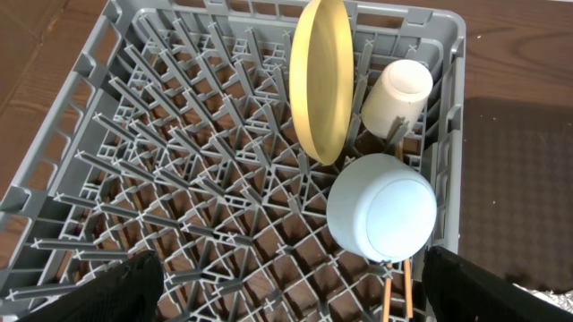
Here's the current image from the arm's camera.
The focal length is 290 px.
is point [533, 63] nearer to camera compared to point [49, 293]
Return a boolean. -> false
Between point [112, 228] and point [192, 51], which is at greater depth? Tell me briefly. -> point [192, 51]
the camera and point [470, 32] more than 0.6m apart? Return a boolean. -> false
